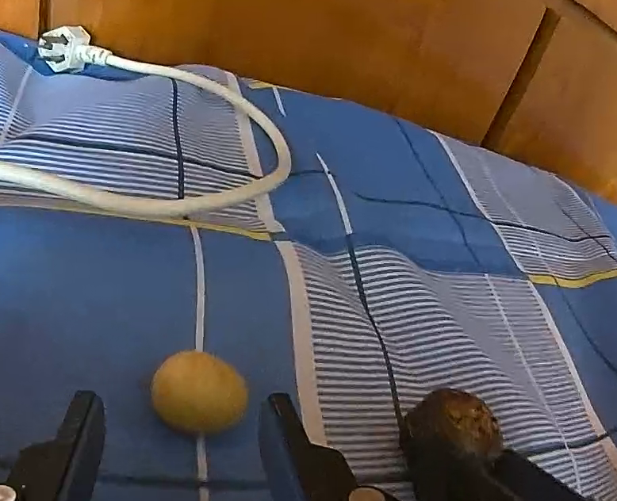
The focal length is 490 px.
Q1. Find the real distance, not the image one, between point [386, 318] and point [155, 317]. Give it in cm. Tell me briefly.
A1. 10.0 centimeters or so.

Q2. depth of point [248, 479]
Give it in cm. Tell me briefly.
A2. About 13.6 centimeters from the camera.

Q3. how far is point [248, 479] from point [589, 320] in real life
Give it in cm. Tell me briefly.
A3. It's about 25.5 centimeters.

